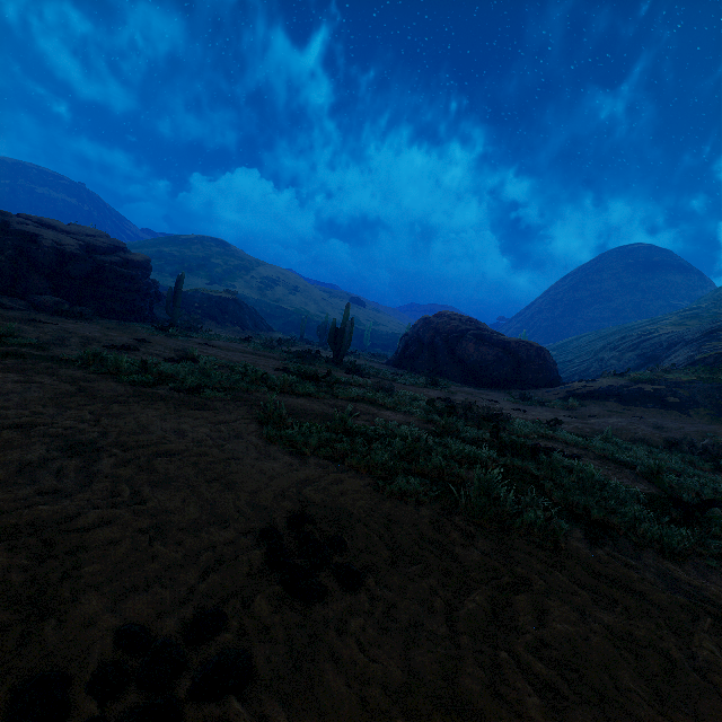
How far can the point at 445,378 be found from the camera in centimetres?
2198

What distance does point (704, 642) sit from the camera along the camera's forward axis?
87.0 inches

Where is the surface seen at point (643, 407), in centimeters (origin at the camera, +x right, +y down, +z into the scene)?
(1222, 202, 1561)

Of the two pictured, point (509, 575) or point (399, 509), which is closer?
point (509, 575)

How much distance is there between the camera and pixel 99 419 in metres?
4.07

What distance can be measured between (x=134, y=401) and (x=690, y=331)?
42.6 meters

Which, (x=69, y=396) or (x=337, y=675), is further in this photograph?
(x=69, y=396)

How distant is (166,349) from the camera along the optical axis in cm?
1106

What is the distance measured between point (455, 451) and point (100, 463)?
4.12 meters

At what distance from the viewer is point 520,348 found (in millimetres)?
21328

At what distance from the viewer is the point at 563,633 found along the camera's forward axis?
2.06 m

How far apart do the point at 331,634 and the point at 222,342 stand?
681 inches

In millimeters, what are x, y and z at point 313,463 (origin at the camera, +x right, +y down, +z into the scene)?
(-533, 1135, 4012)

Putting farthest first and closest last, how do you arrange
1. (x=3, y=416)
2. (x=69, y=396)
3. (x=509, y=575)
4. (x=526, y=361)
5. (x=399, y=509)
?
(x=526, y=361), (x=69, y=396), (x=3, y=416), (x=399, y=509), (x=509, y=575)

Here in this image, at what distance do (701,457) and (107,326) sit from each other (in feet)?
65.1

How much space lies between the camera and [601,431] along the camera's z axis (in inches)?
450

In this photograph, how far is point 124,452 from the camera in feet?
11.1

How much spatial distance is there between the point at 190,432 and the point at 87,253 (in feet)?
68.4

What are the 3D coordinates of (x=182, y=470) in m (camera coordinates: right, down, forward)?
(-1.59, 0.98, 3.22)

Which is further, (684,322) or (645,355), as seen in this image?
(684,322)

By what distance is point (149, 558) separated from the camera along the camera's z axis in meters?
2.04

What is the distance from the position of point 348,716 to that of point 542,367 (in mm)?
22412

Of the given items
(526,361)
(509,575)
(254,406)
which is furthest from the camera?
(526,361)
